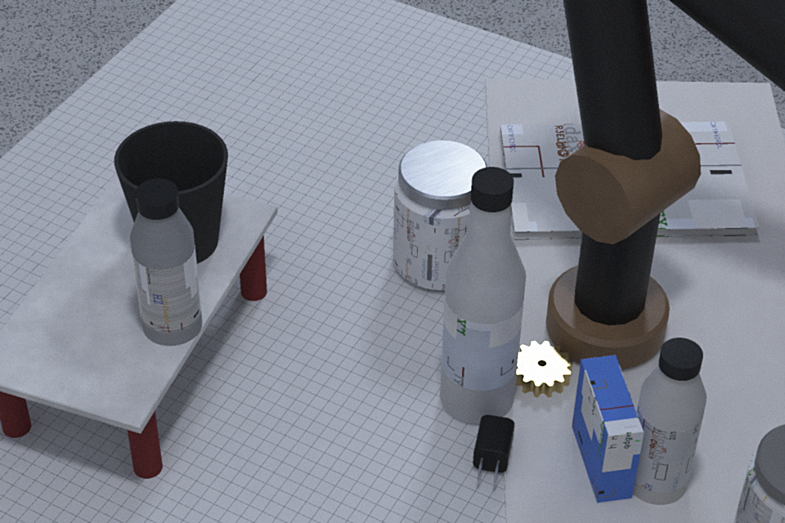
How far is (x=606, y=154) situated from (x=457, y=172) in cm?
17.4

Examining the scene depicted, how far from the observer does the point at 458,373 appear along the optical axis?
1261mm

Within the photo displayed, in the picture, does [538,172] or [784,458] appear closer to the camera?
[784,458]

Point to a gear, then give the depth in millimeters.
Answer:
[543, 369], 1317 millimeters

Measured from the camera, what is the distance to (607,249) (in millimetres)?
1269

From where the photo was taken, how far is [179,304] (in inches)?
47.77

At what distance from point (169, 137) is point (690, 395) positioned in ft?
1.50

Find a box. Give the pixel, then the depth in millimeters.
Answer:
(607, 428), 1187 millimeters

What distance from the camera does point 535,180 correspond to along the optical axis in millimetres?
1489

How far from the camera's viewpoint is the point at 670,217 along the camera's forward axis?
1.46 m

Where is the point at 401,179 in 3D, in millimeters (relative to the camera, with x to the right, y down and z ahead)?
(8, -68, 1344)

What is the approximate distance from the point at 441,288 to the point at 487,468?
196mm

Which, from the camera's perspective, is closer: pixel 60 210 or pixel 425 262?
pixel 425 262

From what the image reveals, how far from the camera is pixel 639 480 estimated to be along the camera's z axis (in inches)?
48.39

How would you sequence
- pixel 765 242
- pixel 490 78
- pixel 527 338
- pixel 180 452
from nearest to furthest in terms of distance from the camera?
pixel 180 452 < pixel 527 338 < pixel 765 242 < pixel 490 78

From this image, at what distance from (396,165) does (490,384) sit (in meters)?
0.33

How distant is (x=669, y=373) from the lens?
1152mm

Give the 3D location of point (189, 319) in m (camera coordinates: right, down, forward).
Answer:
(-0.153, 0.044, 1.231)

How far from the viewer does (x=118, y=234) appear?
1.33m
